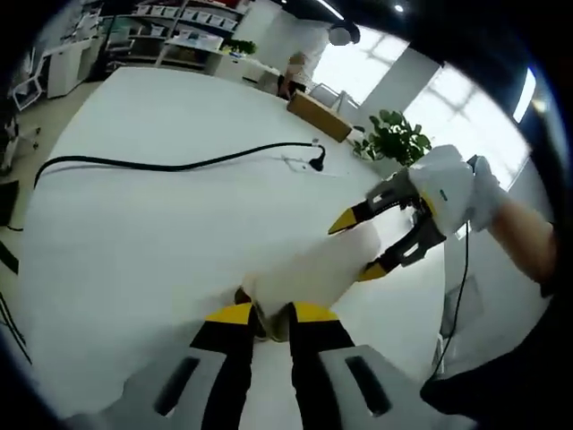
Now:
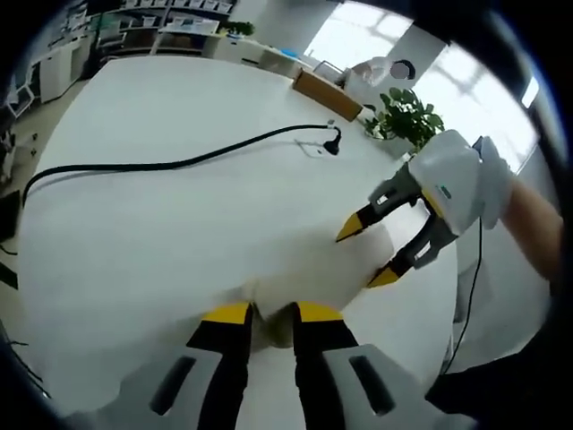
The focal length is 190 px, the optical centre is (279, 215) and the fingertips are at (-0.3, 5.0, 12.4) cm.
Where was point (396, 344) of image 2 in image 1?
[387, 343]
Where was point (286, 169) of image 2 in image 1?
[272, 180]
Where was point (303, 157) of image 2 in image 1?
[288, 171]
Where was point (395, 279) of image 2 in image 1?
[383, 274]
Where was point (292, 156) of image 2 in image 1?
[278, 170]
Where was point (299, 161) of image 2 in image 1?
[285, 175]
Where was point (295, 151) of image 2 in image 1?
[282, 166]
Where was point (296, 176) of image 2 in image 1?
[281, 186]
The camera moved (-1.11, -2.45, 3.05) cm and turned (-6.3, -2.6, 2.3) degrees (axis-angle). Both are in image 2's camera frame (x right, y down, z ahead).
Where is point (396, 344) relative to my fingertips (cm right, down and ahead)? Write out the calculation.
Match in image 1: (387, 343)
Lens distortion: too large to triangulate
Estimated depth ≈ 18.3 cm
Right of the camera ≈ 16.7 cm
Down from the camera ≈ 18.3 cm
From the fingertips = (right, down, depth) − fingertips = (16.7, 18.3, 18.3) − (-0.3, 5.0, 12.4) = (17.0, 13.3, 5.9) cm
Would the fingertips close on that exact spot? no
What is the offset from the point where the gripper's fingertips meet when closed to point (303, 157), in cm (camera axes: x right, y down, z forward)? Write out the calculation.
Match in image 1: (288, 171)
Lens distortion: small
Corrected for the turn = (288, 171) rotated by (6.3, 2.6, -2.3) degrees = (295, 148)
Disparity in y = 148 − 157 = -9 px, too small to triangulate
Estimated depth ≈ 32.0 cm
Right of the camera ≈ 4.2 cm
Down from the camera ≈ -10.3 cm
From the fingertips = (right, down, depth) − fingertips = (4.2, -10.3, 32.0) − (-0.3, 5.0, 12.4) = (4.5, -15.3, 19.6) cm
Would the fingertips close on that exact spot? no
